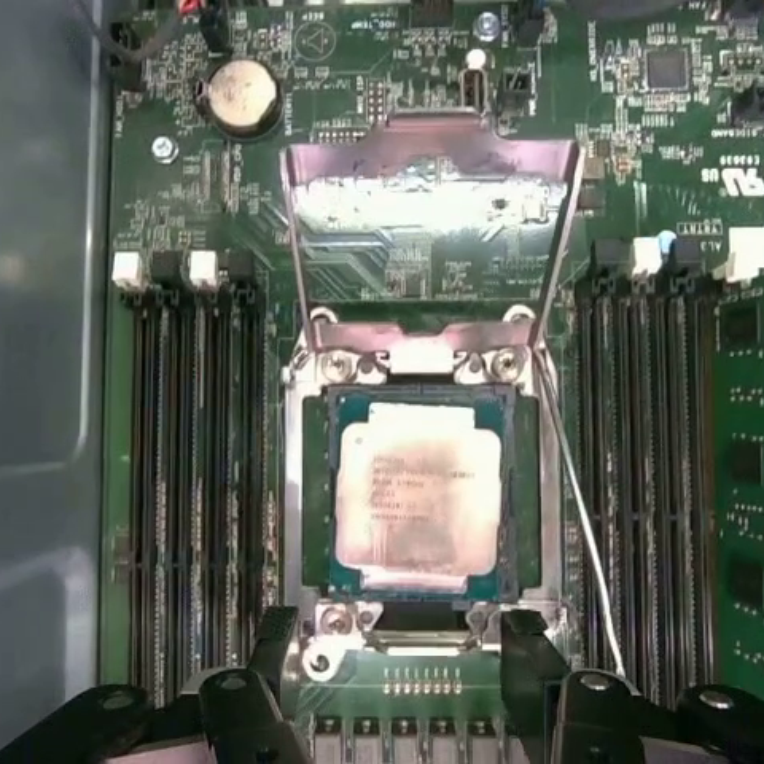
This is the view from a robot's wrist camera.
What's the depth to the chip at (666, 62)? 181 mm.
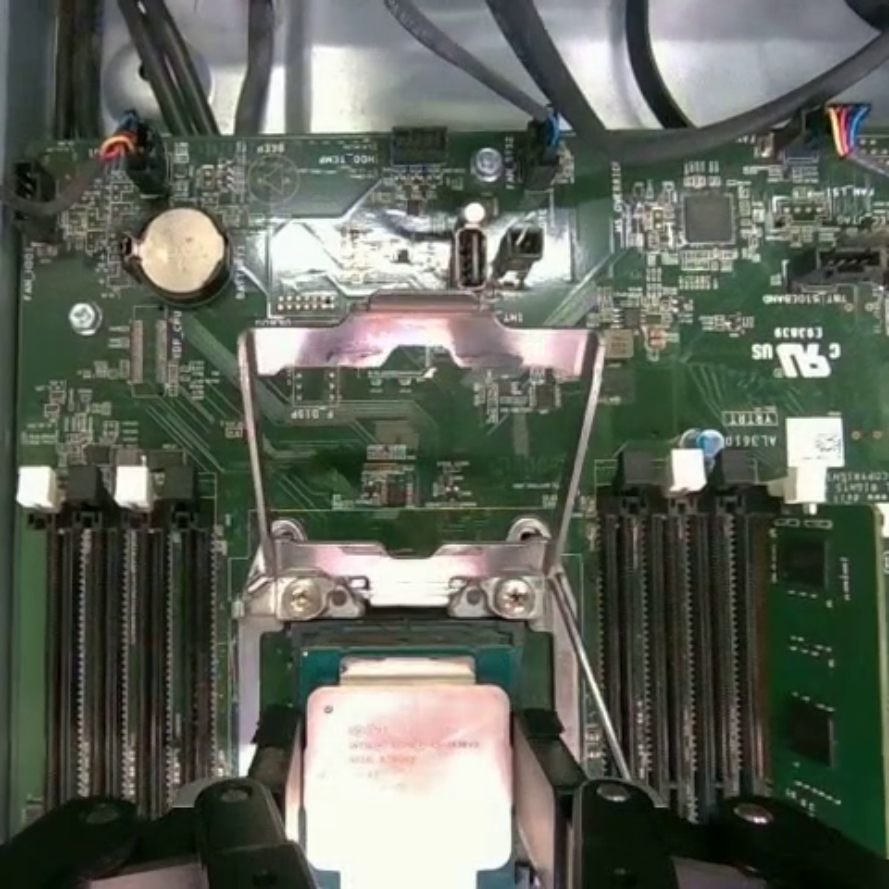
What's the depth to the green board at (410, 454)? 168 mm.
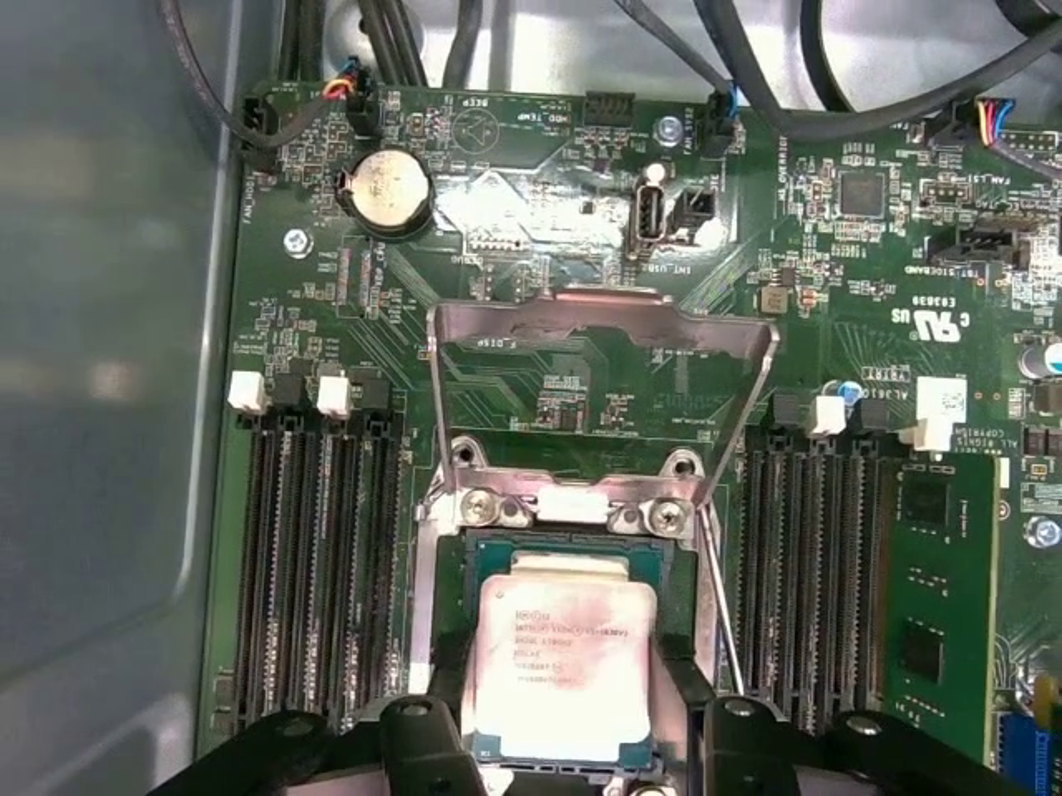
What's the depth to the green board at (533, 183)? 171 mm.
